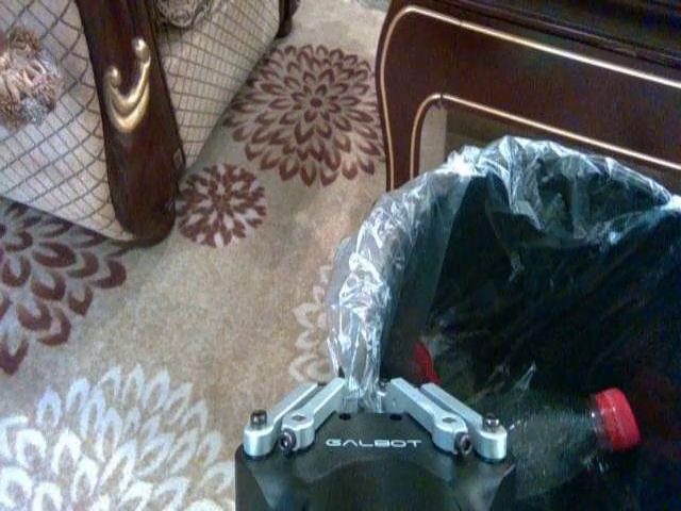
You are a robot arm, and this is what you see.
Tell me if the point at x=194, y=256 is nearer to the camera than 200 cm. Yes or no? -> Yes.
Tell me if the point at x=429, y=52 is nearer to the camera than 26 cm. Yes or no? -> No.
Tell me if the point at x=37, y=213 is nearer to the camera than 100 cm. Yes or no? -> Yes.
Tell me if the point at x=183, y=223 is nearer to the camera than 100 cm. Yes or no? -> Yes.
